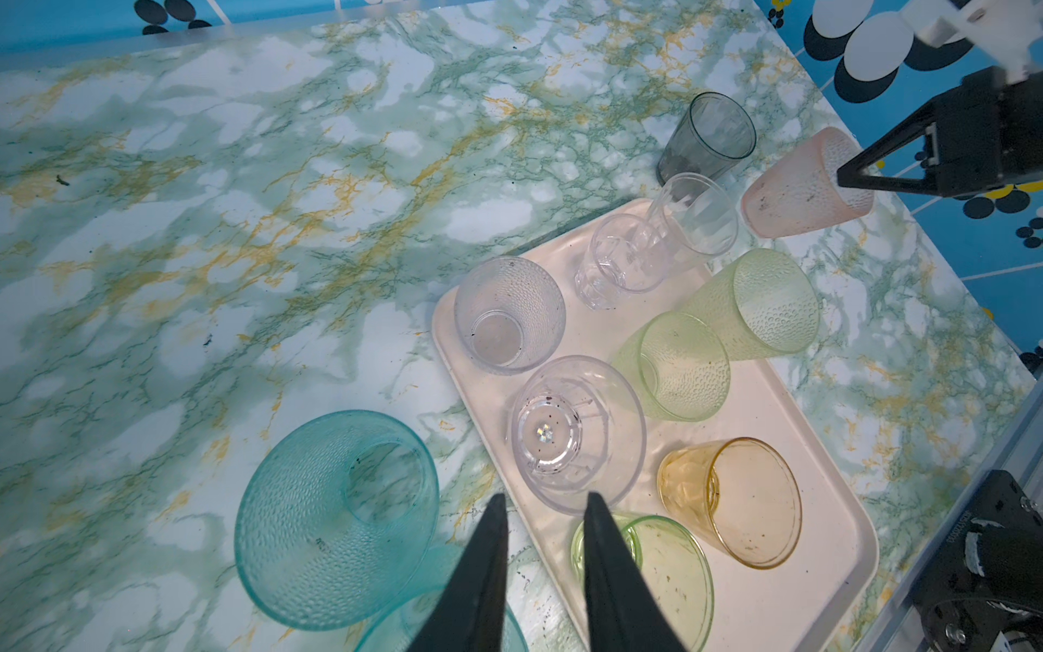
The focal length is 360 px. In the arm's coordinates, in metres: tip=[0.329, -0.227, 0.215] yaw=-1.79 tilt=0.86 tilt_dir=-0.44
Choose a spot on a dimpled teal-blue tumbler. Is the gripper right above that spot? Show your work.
Dimpled teal-blue tumbler: at (338, 508)
Going straight down, the gripper lands at: (474, 473)
Error right in the image: about -0.089 m
Error up in the image: about -0.018 m
Image right, in the arm's axes = (cos(yaw), sin(yaw)) = (cos(-1.79), sin(-1.79)) = (-0.217, -0.976)
Image up, in the arm's axes = (-sin(yaw), cos(yaw)) = (0.976, -0.217)
Move = error right * image right + error up * image up = -0.089 * (-0.217, -0.976) + (-0.018) * (0.976, -0.217) = (0.002, 0.091) m
Goal = tip + move = (0.329, -0.227) + (0.002, 0.091) = (0.331, -0.136) m
Length of the move = sqrt(0.002^2 + 0.091^2) = 0.091 m
Lined up (within 0.02 m)? 0.091 >= 0.02, so no
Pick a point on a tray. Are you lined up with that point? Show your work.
Tray: at (780, 609)
Going straight down, the gripper lands at: (474, 473)
Error right in the image: about 0.253 m
Error up in the image: about -0.100 m
Image right, in the arm's axes = (cos(yaw), sin(yaw)) = (cos(-1.79), sin(-1.79)) = (-0.217, -0.976)
Image up, in the arm's axes = (-sin(yaw), cos(yaw)) = (0.976, -0.217)
Move = error right * image right + error up * image up = 0.253 * (-0.217, -0.976) + (-0.100) * (0.976, -0.217) = (-0.153, -0.225) m
Goal = tip + move = (0.329, -0.227) + (-0.153, -0.225) = (0.176, -0.452) m
Length of the move = sqrt((-0.153)^2 + (-0.225)^2) = 0.272 m
Lined up (within 0.02 m)? 0.272 >= 0.02, so no
